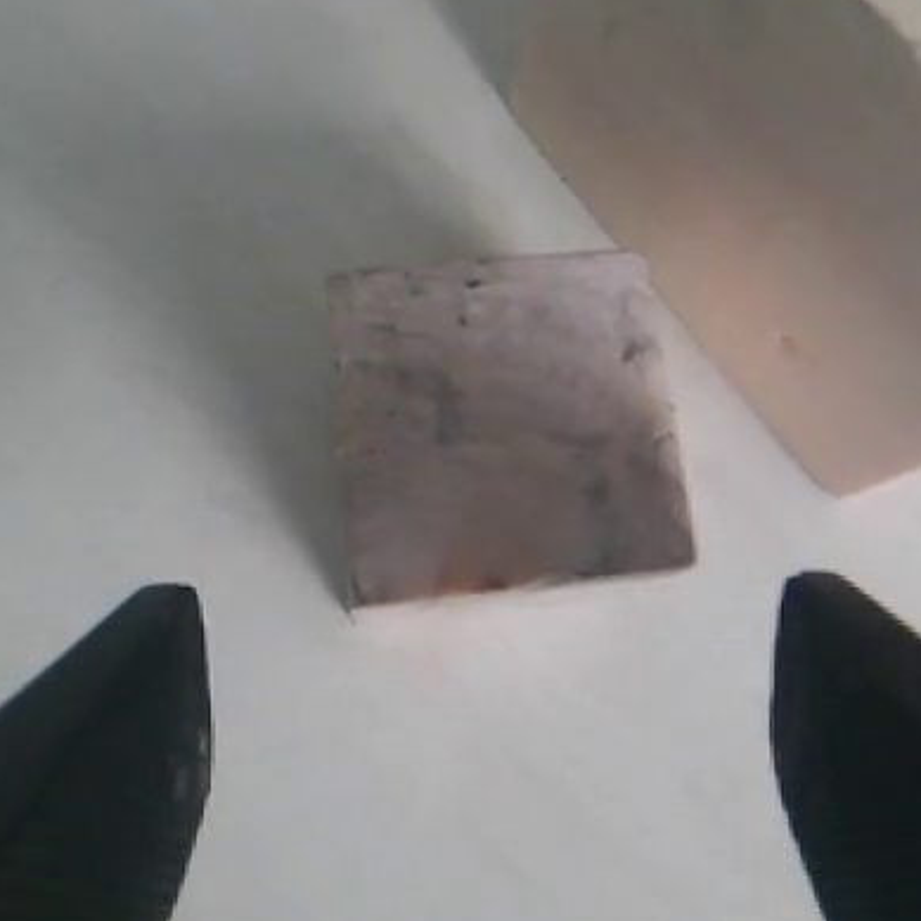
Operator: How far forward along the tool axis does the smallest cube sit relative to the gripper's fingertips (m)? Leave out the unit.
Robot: 0.019
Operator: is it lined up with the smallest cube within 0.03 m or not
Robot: yes
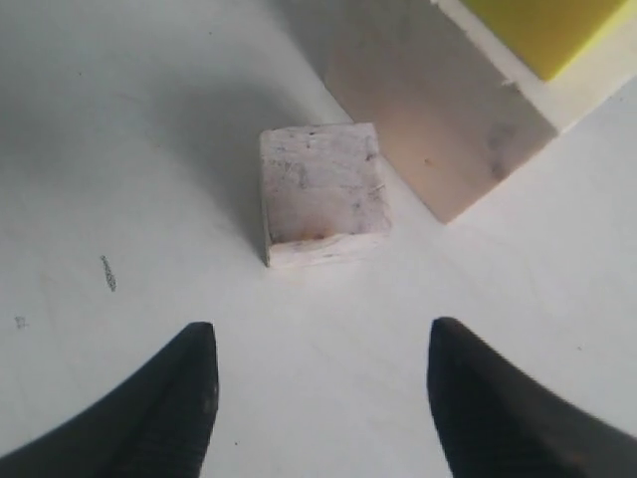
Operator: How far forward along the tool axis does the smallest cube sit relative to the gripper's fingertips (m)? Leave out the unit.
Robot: 0.047
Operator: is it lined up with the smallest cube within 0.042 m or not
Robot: yes
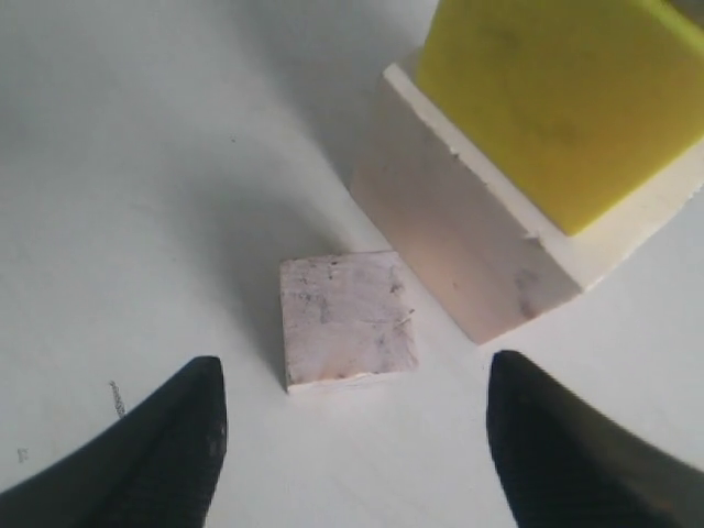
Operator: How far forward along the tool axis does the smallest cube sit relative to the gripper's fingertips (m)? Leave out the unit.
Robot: 0.044
